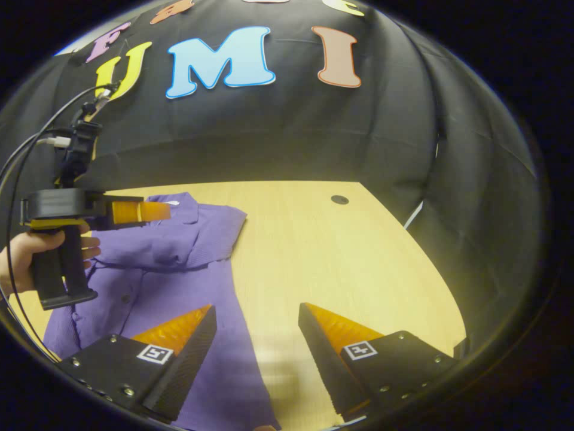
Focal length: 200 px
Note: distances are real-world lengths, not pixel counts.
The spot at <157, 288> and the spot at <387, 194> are 756 mm apart.
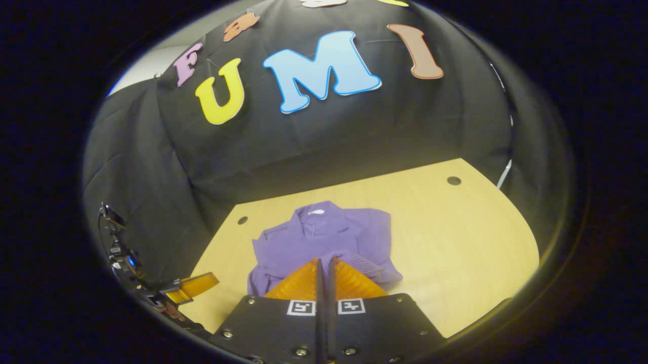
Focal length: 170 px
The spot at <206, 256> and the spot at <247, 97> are 721 mm apart.
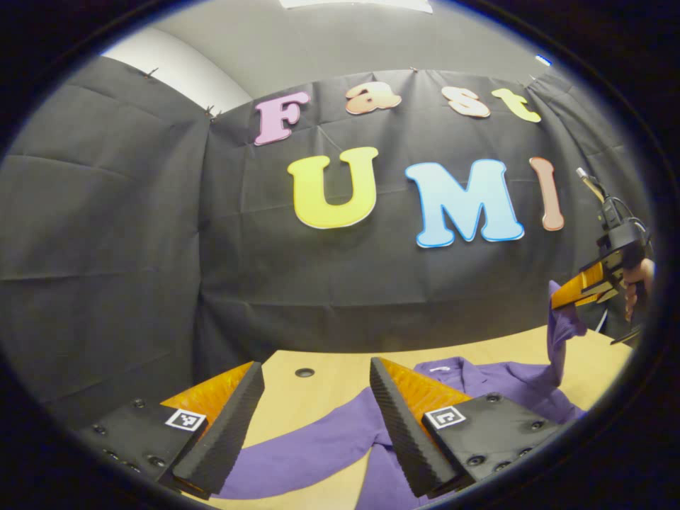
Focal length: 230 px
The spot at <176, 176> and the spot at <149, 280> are 688 mm apart.
